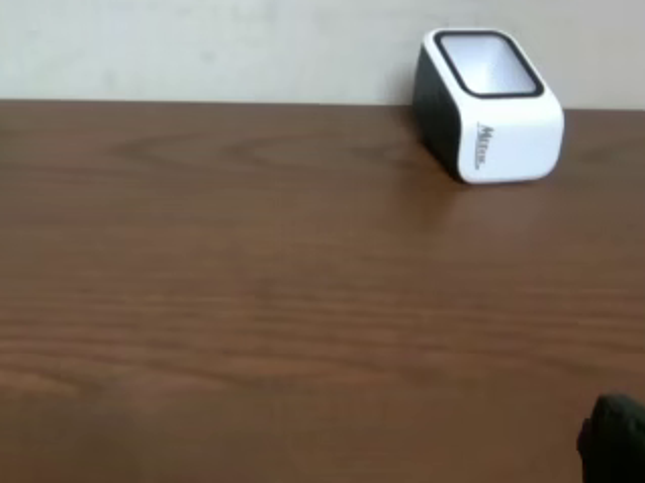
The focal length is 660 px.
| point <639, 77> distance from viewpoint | 66 centimeters. |
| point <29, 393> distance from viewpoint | 30 centimeters. |
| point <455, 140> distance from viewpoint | 50 centimeters. |
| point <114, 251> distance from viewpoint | 40 centimeters. |
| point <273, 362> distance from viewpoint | 34 centimeters. |
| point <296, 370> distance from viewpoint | 33 centimeters. |
